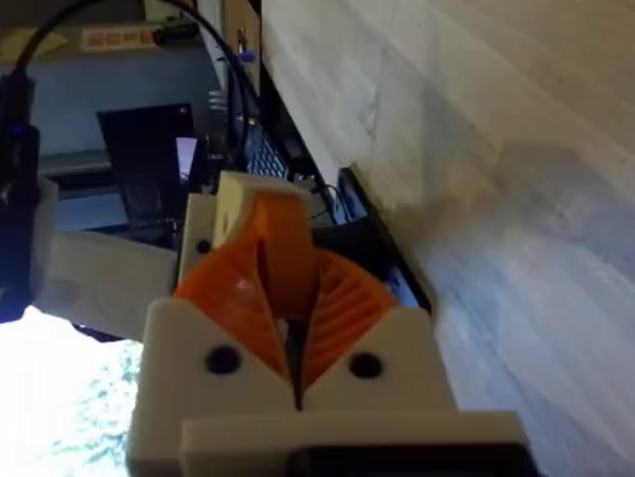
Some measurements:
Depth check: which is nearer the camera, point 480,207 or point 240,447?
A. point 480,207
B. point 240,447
B
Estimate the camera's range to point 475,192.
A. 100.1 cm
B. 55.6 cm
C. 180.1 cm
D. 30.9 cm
D
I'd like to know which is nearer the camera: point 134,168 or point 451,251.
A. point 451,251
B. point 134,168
A
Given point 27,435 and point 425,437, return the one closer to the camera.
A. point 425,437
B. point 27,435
A
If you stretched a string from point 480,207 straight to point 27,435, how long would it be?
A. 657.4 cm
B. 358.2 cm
B
